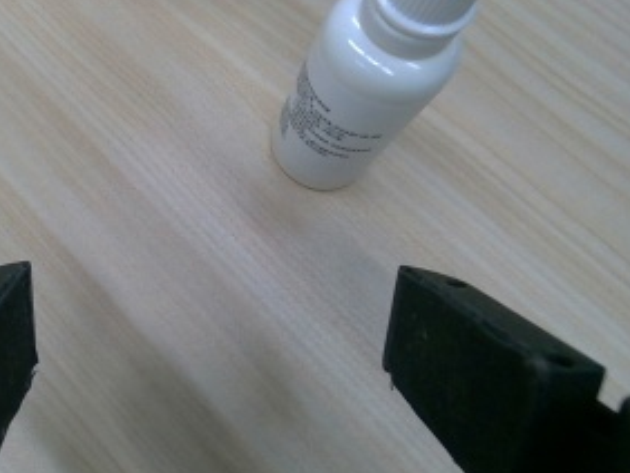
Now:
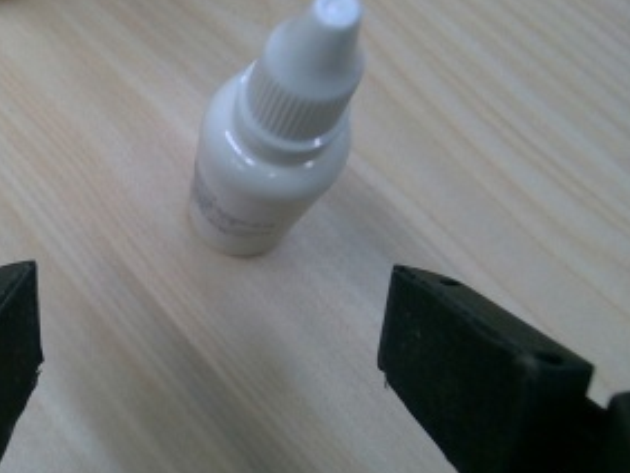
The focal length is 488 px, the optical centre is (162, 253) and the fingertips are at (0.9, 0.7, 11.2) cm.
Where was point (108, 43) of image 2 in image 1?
[178, 3]
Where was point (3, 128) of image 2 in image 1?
[84, 78]
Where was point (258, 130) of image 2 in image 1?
[393, 13]
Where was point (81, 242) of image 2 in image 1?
[172, 181]
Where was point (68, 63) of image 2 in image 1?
[142, 21]
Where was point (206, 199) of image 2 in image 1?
[315, 115]
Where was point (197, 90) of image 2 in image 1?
[267, 45]
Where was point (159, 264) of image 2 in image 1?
[248, 200]
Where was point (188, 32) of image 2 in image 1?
out of view
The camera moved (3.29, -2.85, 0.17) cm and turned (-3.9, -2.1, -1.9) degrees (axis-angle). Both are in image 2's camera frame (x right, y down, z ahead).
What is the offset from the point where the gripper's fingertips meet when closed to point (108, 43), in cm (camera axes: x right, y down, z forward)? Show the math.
Same point in image 1: (178, 3)
Lens distortion: small
With the camera's turn undone = (178, 3) rotated by (3.9, 2.1, 1.9) degrees = (206, -40)
Shift in x = 206 - 108 = 98 px
Pixels from centre = 206 - 162 = 44 px
Depth = (focal length × move right - pixels from centre × move ahead) / shift = (488 × 3.29 - 44 × 0.17) / 98 = (1605.52 - 7.48) / 98 = 1598.04 / 98 = 16.3 cm
Right of the camera = (x - centre x) × depth / focal length = (108 - 162) × 16.3 / 488 = -1.8 cm
Down from the camera = (y - centre y) × depth / focal length = (43 - 253) × 16.3 / 488 = -7.0 cm
Offset = (right, down, depth) - fingertips = (-1.8, -7.0, 16.3) - (0.9, 0.7, 11.2) = (-2.7, -7.7, 5.1) cm
Would the fingertips close on that exact spot? no
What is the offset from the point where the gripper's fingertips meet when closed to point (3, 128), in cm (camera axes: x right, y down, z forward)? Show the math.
Same point in image 1: (84, 78)
Lens distortion: small
With the camera's turn undone = (84, 78) rotated by (3.9, 2.1, 1.9) degrees = (107, 38)
Shift in x = 107 - 3 = 104 px
Pixels from centre = 107 - 162 = -55 px
Depth = (focal length × move right - pixels from centre × move ahead) / shift = (488 × 3.29 - (-55) × 0.17) / 104 = (1605.52 - (-9.35)) / 104 = 1614.87 / 104 = 15.5 cm
Right of the camera = (x - centre x) × depth / focal length = (3 - 162) × 15.5 / 488 = -5.1 cm
Down from the camera = (y - centre y) × depth / focal length = (128 - 253) × 15.5 / 488 = -4.0 cm
Offset = (right, down, depth) - fingertips = (-5.1, -4.0, 15.5) - (0.9, 0.7, 11.2) = (-6.0, -4.7, 4.3) cm
Would the fingertips close on that exact spot? no
